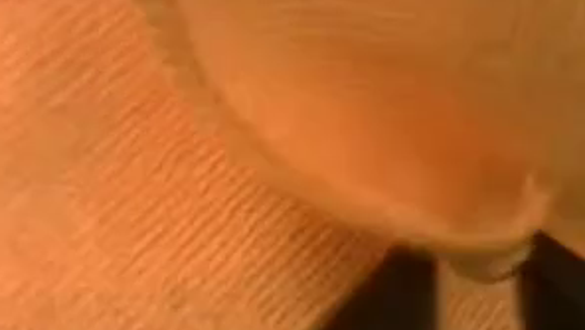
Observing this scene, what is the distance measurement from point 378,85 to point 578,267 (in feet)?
0.136

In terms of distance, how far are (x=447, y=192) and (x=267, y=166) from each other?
0.101ft

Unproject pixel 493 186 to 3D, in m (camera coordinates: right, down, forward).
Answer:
(0.033, 0.004, 0.102)

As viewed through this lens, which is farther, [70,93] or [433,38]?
[70,93]

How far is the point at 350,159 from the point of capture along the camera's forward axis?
10.6 cm

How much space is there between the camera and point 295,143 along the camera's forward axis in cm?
10.9

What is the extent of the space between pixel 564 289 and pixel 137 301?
0.069 metres

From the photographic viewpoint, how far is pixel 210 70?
4.39 inches

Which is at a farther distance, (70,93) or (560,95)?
(70,93)

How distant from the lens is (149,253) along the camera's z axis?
0.369 ft

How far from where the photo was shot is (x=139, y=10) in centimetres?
11.7

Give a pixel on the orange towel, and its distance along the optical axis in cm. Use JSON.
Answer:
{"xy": [479, 305], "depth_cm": 10.9}

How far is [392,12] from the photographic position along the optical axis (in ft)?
0.309

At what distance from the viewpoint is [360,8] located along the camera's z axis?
96 millimetres

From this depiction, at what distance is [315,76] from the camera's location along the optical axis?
104mm

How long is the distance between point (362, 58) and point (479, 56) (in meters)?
0.018

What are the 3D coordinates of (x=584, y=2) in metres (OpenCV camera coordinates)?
(0.041, -0.023, 0.083)
